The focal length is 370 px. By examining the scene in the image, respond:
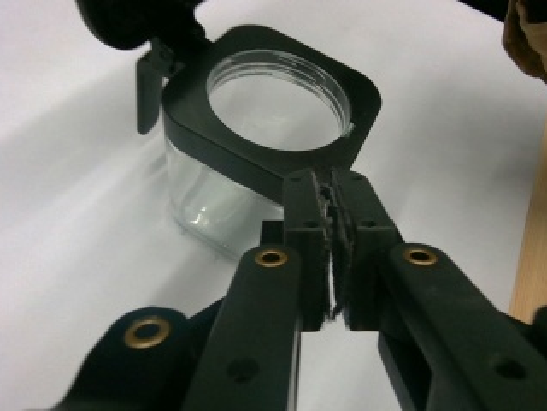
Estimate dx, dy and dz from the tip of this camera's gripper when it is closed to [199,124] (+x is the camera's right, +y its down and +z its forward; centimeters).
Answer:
(-4.2, -3.0, 1.9)

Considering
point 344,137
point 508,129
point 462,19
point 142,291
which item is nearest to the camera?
point 344,137

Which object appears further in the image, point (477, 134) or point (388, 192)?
point (477, 134)

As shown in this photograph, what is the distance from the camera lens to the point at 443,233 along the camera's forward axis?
0.747 ft

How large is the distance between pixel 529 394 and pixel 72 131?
24.0 cm

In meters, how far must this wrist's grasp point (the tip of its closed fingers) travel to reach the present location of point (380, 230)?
0.04

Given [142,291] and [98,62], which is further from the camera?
[98,62]

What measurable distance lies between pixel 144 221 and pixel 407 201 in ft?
0.52

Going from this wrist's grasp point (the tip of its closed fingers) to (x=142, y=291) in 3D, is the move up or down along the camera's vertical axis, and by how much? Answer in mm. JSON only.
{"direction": "down", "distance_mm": 39}

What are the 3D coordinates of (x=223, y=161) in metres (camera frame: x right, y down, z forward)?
(-0.017, -0.015, 0.130)

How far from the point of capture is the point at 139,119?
18.7 centimetres

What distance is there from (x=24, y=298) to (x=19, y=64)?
15.7 cm

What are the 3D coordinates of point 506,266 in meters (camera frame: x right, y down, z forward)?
(0.146, 0.038, 0.222)

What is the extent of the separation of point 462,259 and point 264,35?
17.0 centimetres

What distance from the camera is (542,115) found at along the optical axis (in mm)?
315

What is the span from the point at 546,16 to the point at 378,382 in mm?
211

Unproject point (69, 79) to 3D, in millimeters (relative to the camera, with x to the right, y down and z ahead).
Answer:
(-129, -80, 242)

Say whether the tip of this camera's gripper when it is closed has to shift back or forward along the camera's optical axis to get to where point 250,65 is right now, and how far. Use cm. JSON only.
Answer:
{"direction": "forward", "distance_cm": 4.6}

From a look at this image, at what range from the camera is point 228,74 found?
0.497ft

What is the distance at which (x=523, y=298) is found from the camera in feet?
0.69

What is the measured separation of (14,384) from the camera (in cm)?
15.1

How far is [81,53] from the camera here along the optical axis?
25.6cm

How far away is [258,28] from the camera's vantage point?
0.528ft

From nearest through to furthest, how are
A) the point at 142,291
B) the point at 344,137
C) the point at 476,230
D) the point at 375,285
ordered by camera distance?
the point at 375,285, the point at 344,137, the point at 142,291, the point at 476,230

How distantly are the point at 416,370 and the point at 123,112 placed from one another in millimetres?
224

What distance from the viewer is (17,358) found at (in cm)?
15.6

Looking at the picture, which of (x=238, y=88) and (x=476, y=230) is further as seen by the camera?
(x=476, y=230)
